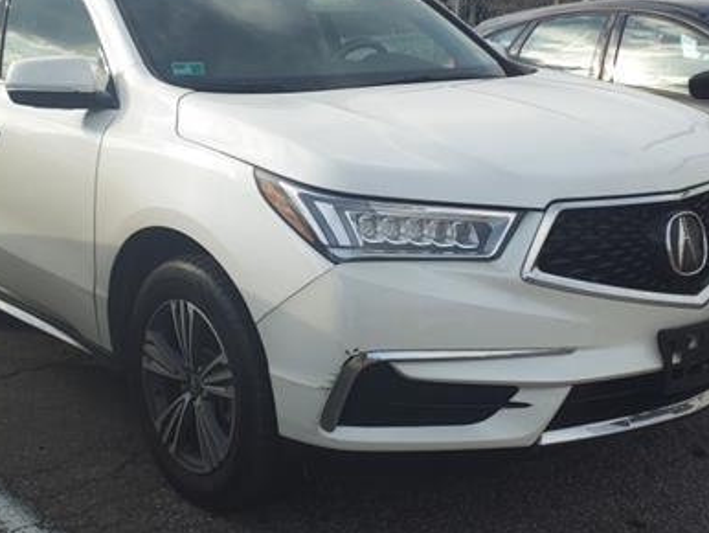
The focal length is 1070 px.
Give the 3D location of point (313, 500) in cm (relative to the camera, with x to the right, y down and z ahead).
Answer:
(-13, 72, 328)

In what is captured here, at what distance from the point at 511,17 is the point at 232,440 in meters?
4.76

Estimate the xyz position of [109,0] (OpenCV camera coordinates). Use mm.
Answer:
(-834, -902, 3594)

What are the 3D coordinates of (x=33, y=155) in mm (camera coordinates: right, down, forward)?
(-1108, -384, 3659)

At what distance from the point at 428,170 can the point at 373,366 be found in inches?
20.7

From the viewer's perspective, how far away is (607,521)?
319 centimetres

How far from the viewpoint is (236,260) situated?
286 cm

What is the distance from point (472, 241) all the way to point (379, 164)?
12.4 inches

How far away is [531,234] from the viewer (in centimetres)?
272

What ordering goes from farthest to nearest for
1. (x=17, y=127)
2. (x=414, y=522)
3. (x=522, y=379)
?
(x=17, y=127) → (x=414, y=522) → (x=522, y=379)

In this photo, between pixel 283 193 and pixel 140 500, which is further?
pixel 140 500

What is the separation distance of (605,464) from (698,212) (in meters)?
0.96

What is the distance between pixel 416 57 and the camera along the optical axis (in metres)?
3.93

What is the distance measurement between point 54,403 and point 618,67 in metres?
3.76

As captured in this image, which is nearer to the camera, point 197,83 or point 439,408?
point 439,408

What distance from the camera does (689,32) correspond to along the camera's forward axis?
5857mm

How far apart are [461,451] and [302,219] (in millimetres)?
716

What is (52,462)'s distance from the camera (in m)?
3.57

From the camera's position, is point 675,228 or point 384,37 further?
point 384,37

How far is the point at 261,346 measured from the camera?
2841 millimetres

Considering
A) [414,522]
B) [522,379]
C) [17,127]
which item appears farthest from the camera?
[17,127]

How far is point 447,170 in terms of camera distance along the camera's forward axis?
109 inches

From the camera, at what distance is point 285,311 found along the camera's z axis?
2.74 metres
